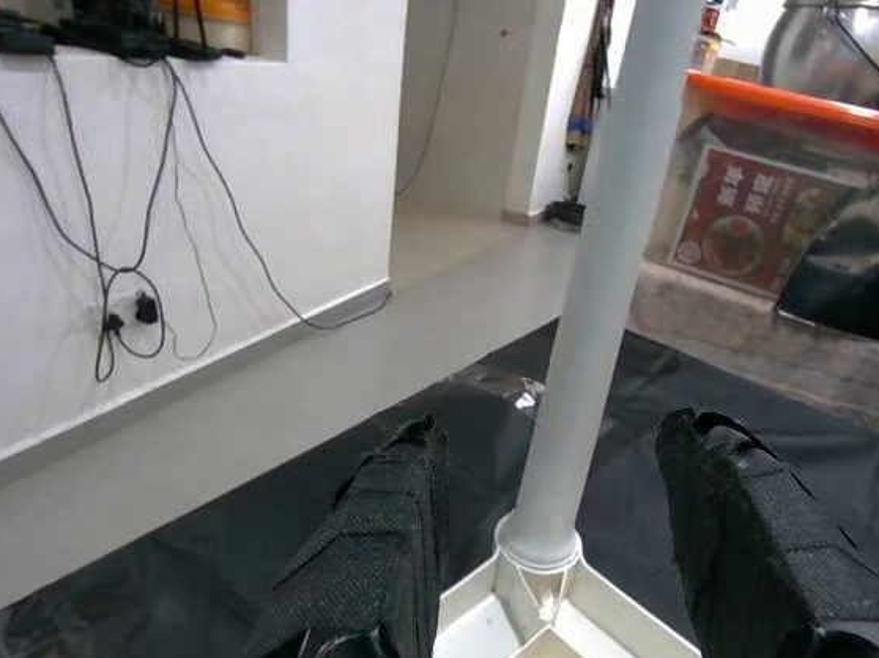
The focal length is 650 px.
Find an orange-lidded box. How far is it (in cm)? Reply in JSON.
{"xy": [783, 189], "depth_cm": 90.3}
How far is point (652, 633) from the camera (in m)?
0.351
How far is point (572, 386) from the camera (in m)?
0.295
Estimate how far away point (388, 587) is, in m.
0.064
